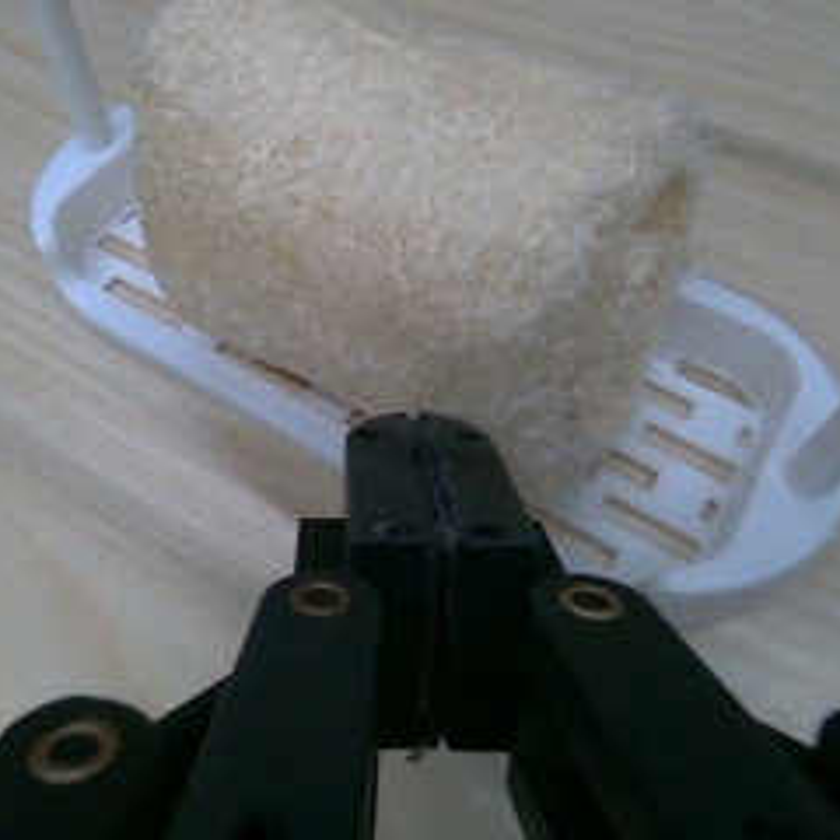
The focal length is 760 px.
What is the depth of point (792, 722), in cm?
11.5
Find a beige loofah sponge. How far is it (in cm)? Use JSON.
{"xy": [421, 190], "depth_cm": 9.3}
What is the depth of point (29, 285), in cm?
16.9
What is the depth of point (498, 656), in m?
0.075
